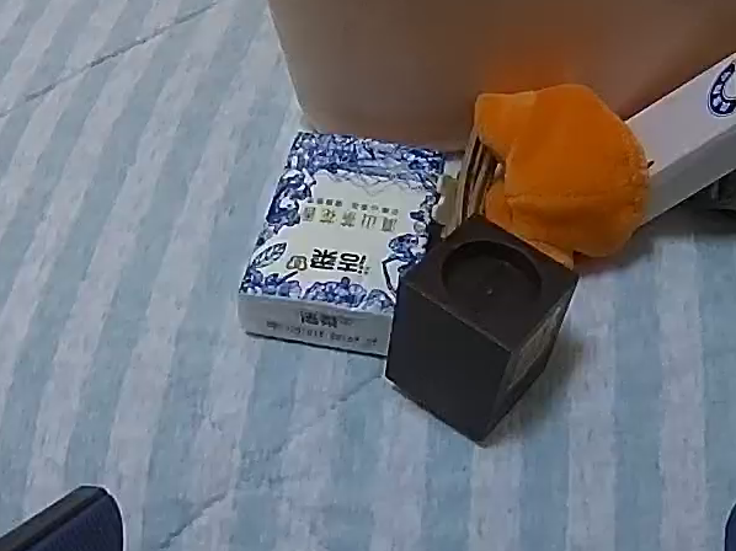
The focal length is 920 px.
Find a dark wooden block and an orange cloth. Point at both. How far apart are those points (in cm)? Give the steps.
Dark wooden block: at (480, 329), depth ~ 20.7 cm
Orange cloth: at (563, 183), depth ~ 24.1 cm
Offset in the image plane ~ 4.4 cm
Depth offset = 24.1 - 20.7 = 3.4 cm
Total distance = sqrt(offset in the image plane**2 + depth offset**2) = sqrt(4.4**2 + 3.4**2) = 5.6 cm
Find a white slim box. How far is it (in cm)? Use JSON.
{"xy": [708, 133], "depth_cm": 23.5}
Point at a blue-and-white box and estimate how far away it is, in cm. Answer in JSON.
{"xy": [335, 242], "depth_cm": 24.7}
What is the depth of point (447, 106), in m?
0.27
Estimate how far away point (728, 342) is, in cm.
24.7
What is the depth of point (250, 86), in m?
0.32
